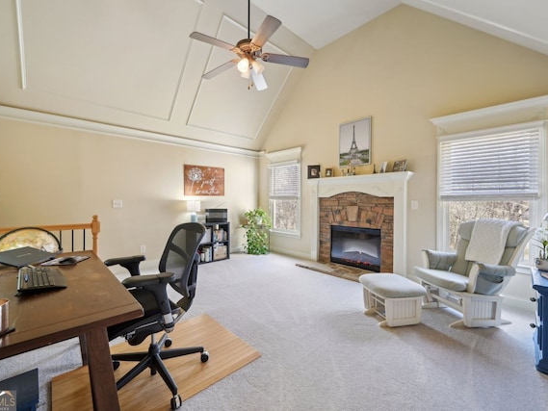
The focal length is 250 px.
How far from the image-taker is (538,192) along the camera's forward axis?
2.83 metres

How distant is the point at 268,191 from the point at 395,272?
3.17 meters

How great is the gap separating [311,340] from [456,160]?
292 centimetres

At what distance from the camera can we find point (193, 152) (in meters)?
4.93

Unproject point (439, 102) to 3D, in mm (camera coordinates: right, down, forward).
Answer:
(2209, -1379, 3458)

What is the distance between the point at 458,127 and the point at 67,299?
13.8 ft

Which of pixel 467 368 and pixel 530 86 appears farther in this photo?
pixel 530 86

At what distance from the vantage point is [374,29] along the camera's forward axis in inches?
158

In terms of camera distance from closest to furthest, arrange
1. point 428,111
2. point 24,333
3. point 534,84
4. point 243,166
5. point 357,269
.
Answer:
point 24,333
point 534,84
point 428,111
point 357,269
point 243,166

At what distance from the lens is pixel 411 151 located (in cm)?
374

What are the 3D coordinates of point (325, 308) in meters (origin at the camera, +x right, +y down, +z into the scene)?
(0.57, 1.17, 2.86)

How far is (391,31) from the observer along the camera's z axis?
383 centimetres

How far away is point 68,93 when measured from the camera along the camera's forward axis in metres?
3.35

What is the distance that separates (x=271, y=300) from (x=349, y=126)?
3.19 meters

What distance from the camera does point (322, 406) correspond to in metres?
1.52

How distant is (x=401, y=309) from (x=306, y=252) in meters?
2.73

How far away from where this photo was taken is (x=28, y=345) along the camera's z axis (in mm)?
762

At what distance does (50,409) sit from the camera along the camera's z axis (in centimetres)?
142

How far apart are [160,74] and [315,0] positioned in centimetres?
250

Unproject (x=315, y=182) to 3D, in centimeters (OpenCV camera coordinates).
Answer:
(78, -44, 485)

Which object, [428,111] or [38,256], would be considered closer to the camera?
[38,256]

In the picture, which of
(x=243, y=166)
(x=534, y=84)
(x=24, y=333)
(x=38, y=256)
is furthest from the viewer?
(x=243, y=166)

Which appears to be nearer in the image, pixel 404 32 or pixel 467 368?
pixel 467 368
